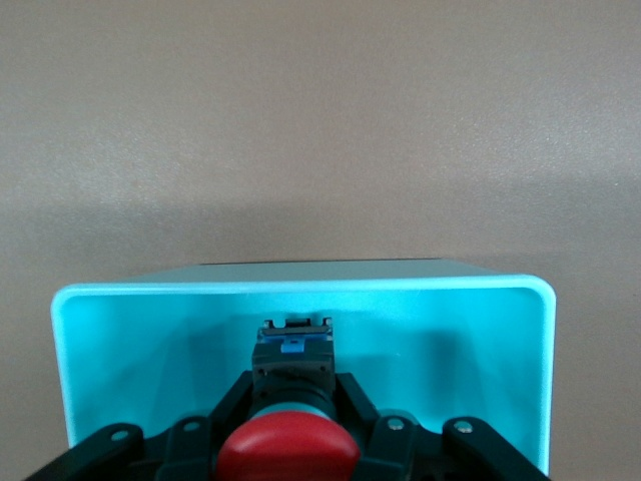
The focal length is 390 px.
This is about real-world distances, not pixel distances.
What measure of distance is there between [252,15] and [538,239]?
158 millimetres

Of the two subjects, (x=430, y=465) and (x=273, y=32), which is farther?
(x=273, y=32)

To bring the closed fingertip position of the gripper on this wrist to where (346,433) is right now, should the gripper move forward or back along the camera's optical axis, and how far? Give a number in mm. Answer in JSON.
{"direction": "back", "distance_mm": 57}

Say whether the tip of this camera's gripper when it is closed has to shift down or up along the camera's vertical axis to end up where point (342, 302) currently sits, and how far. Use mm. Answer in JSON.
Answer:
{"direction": "up", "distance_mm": 36}

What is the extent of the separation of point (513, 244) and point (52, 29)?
226 millimetres

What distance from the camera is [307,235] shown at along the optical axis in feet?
0.577

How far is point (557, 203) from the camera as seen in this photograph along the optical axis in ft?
0.550

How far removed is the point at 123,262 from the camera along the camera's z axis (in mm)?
183

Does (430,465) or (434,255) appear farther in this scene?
(434,255)

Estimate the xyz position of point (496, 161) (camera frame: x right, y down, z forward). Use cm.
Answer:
(7.5, -3.6, 16.7)

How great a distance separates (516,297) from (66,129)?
0.656 ft

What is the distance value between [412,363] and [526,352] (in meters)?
0.070

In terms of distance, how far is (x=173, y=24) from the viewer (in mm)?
169

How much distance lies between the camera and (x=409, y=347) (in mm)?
180

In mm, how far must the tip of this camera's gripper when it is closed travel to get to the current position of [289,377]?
34

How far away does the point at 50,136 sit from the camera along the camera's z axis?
17.8 centimetres

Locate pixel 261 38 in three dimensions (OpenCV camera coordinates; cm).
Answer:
(-2.7, -8.9, 16.7)

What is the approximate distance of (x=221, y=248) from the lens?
0.179 metres

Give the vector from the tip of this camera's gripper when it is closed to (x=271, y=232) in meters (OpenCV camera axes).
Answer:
(-0.013, -0.068, 0.012)

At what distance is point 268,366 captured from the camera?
5.31 inches

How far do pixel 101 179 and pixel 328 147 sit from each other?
0.106 m

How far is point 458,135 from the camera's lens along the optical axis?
167 mm

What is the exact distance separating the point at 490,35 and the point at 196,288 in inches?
6.06

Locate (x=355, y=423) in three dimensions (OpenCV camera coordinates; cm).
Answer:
(1.0, 5.5, 12.0)
